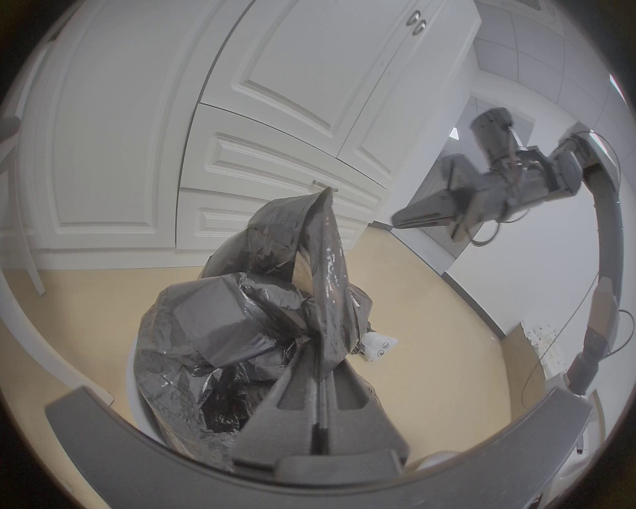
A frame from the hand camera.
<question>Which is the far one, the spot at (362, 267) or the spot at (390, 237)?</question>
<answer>spot at (390, 237)</answer>
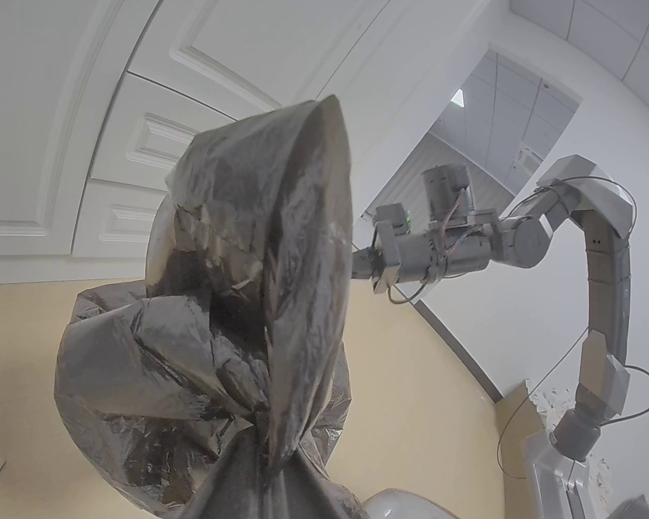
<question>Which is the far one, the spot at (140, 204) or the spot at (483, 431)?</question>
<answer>spot at (483, 431)</answer>
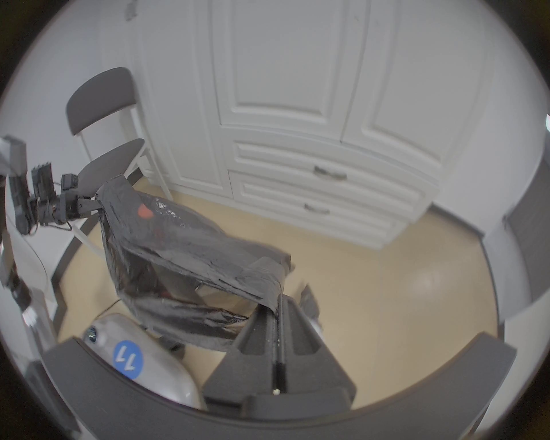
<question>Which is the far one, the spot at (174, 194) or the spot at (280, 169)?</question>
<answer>spot at (174, 194)</answer>
